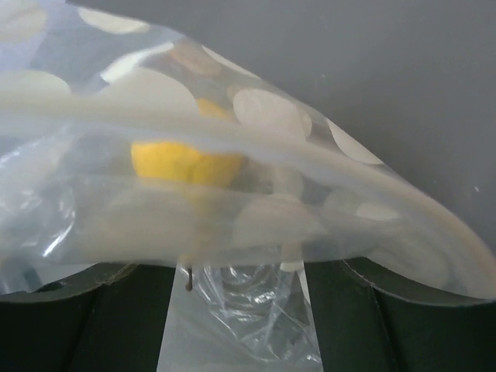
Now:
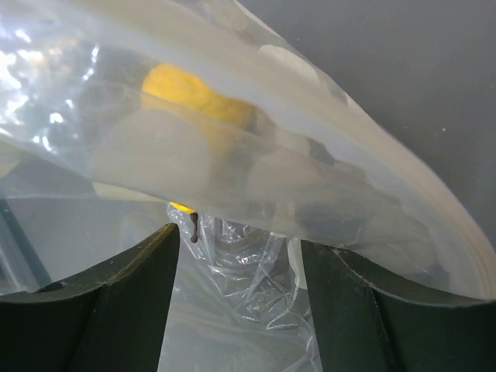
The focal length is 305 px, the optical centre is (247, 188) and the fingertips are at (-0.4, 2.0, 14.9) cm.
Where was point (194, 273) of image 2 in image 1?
[207, 321]
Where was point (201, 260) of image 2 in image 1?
[212, 305]
